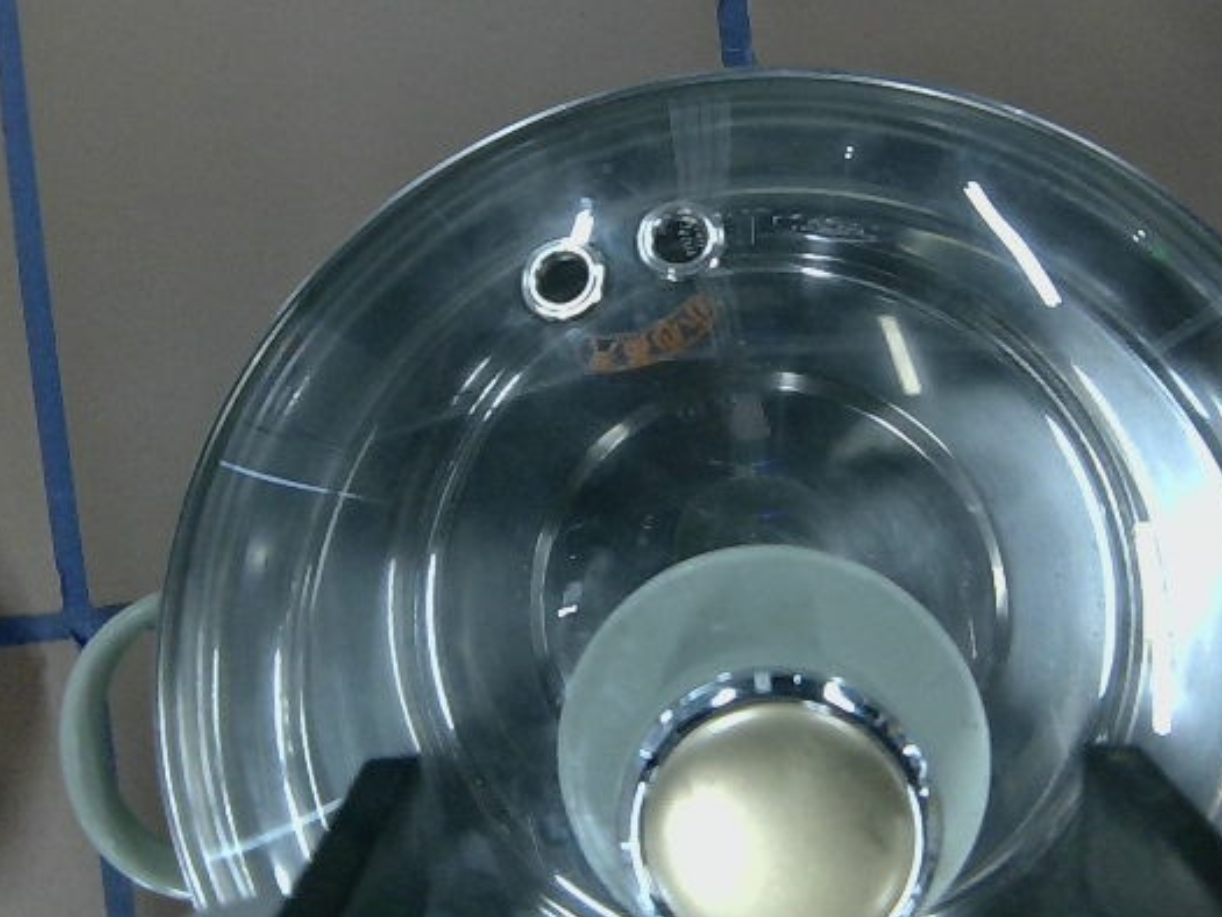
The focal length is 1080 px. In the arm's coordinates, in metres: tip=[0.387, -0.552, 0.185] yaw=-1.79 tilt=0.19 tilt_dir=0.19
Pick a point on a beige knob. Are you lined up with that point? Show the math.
Beige knob: at (780, 825)
Going straight down, the gripper lands at: (743, 773)
Offset right in the picture ≈ 0.006 m
Offset up in the picture ≈ -0.002 m
Picture right, in the arm's axes = (cos(yaw), sin(yaw)) = (cos(-1.79), sin(-1.79)) = (-0.217, -0.976)
Picture up, in the arm's axes = (-sin(yaw), cos(yaw)) = (0.976, -0.217)
Move = offset right × picture right + offset up × picture up = 0.006 × (-0.217, -0.976) + (-0.002) × (0.976, -0.217) = (-0.003, -0.005) m
New position = tip + move = (0.387, -0.552) + (-0.003, -0.005) = (0.384, -0.557) m
Length of the move = √((-0.003)² + (-0.005)²) = 0.006 m
Lined up (within 0.02 m)? 0.006 < 0.02, so yes
